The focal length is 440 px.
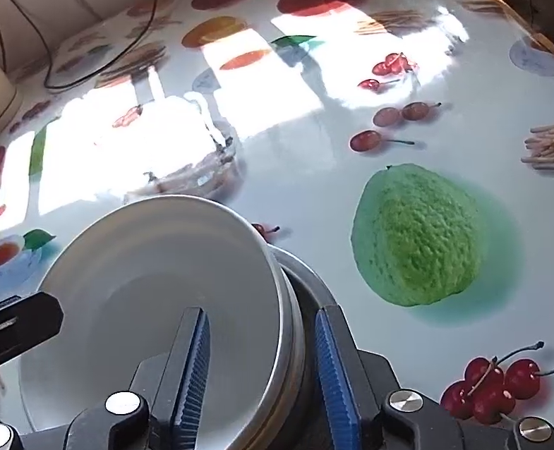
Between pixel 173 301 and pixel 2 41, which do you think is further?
pixel 2 41

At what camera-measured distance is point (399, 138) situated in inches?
10.52

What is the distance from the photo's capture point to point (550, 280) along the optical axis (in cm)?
18.4

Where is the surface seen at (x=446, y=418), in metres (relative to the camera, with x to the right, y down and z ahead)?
(0.033, 0.037, 0.073)

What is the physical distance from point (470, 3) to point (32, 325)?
0.407 m

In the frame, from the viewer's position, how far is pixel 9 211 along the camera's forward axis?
366 mm

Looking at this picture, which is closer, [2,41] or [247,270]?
[247,270]

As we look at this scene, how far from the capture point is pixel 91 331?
16.2 cm

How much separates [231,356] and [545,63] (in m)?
0.298

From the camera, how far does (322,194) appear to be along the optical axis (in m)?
0.261

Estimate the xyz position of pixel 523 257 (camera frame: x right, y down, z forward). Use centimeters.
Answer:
(12.6, 1.8, 19.6)

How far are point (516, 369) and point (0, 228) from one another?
1.387 ft

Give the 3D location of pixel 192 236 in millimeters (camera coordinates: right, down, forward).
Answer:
(-32, 4, 161)

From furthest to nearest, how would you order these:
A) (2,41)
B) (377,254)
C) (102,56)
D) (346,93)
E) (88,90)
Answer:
1. (2,41)
2. (102,56)
3. (88,90)
4. (346,93)
5. (377,254)

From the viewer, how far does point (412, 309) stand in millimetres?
203

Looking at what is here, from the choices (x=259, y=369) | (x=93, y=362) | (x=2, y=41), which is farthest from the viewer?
(x=2, y=41)

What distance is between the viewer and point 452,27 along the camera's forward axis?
318 millimetres

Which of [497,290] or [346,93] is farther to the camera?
[346,93]

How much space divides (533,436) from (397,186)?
0.640ft

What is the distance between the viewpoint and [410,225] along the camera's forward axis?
0.230 m

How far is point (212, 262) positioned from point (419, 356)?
107 millimetres

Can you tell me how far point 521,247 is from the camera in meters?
0.200

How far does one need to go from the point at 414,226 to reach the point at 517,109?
11.5cm
